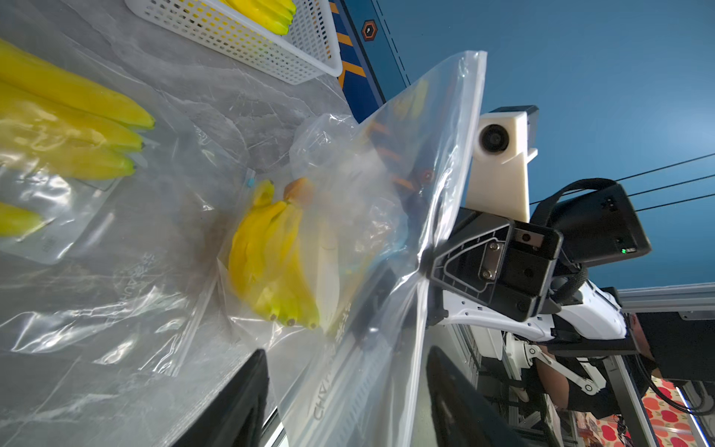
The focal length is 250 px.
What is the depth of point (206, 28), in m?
0.351
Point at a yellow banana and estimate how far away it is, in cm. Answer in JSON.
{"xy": [53, 89], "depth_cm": 22.9}
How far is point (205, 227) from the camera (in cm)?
33.1
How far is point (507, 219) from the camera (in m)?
0.193
